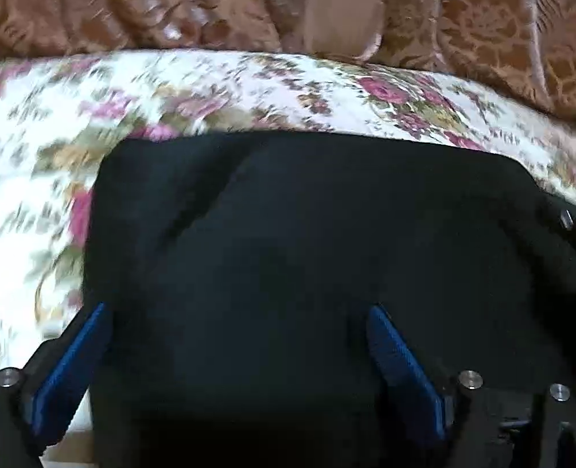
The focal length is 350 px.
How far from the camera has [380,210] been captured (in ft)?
0.491

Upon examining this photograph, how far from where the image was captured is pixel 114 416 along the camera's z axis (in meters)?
0.093

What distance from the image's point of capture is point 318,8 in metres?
0.398

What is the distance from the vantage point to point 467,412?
0.063 metres

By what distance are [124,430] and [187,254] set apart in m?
0.066

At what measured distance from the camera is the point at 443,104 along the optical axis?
0.438 metres

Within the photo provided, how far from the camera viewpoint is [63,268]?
161 mm

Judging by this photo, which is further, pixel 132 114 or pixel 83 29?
pixel 83 29

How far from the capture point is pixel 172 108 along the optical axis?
28.8cm

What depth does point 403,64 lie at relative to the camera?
541 mm

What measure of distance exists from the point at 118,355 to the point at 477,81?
72.1 centimetres

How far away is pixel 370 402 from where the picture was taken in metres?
0.101

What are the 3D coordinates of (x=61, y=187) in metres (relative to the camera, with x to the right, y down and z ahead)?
(-0.146, -0.028, 0.194)

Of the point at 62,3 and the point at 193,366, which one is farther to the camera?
the point at 62,3

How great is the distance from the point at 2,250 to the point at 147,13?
14.74 inches

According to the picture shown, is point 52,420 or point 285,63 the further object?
point 285,63

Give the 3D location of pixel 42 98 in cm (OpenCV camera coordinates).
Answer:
(-24.1, -13.3, 26.9)

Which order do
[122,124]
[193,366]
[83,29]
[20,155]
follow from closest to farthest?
[193,366]
[20,155]
[122,124]
[83,29]

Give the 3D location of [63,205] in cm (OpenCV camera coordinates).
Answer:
(-13.8, -1.6, 18.6)

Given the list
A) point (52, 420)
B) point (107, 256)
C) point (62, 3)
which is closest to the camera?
point (52, 420)

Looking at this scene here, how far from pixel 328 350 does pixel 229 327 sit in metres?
0.033

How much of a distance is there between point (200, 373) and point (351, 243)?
0.241 ft

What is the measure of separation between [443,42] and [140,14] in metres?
0.522
